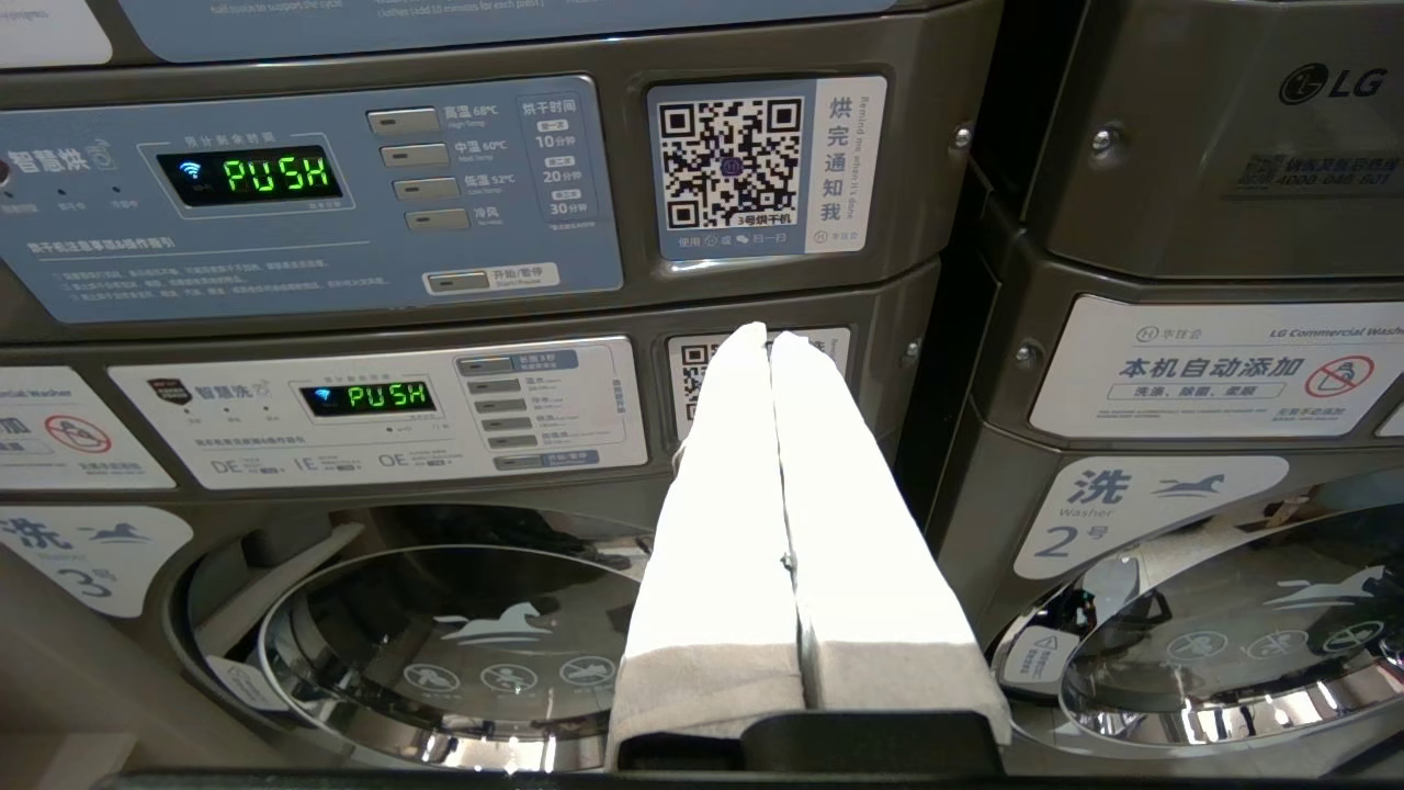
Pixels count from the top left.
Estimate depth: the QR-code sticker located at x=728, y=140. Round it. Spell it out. thirty-one centimetres
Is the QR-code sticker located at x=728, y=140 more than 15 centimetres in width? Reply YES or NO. NO
